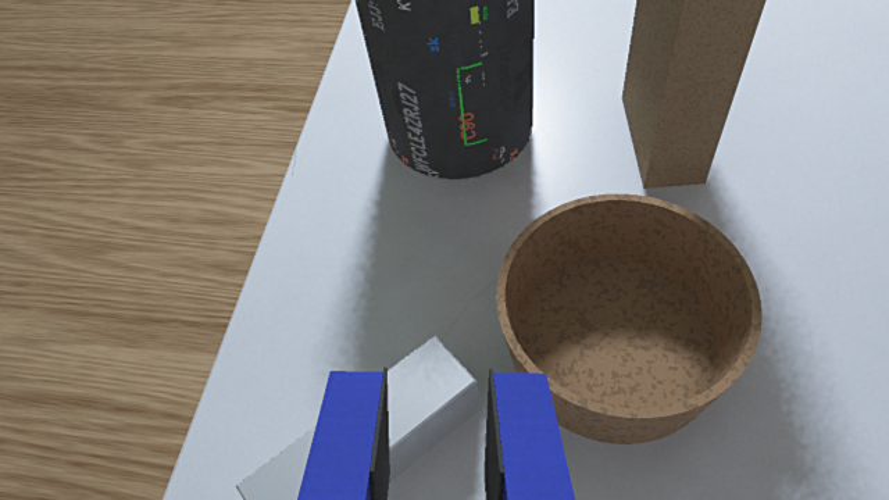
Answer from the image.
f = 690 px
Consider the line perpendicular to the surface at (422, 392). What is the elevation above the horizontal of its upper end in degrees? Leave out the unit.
90
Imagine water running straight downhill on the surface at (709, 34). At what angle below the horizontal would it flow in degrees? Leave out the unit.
90
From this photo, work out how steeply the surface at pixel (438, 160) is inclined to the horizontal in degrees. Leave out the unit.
90
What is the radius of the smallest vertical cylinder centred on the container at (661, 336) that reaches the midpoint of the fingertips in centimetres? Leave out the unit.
9.8
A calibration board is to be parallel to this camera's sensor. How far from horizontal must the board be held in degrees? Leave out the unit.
35
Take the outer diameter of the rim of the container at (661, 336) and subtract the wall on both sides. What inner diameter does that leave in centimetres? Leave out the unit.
8.5
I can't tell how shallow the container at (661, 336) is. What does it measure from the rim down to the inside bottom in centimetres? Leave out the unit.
3.6
